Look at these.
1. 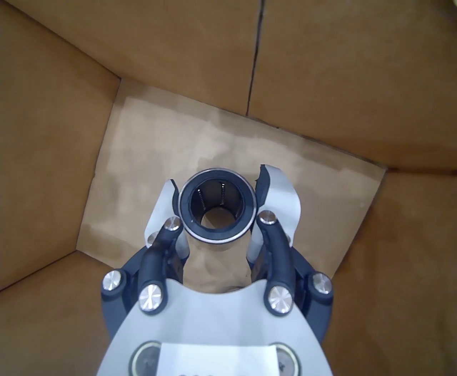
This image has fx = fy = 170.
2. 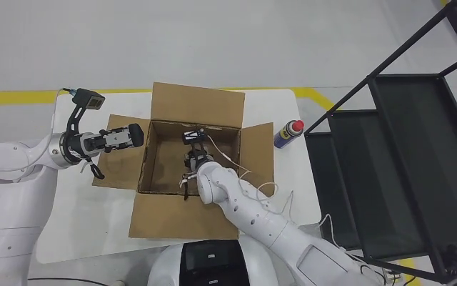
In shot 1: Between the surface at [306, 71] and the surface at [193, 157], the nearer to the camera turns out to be the surface at [306, 71].
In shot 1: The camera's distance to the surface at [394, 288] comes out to 3.9 inches.
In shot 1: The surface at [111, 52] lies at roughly 4.4 inches from the camera.
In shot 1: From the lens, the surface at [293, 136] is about 6.1 inches away.
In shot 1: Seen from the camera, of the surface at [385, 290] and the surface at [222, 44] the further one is the surface at [385, 290].
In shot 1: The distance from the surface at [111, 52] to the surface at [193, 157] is 3.9 inches.
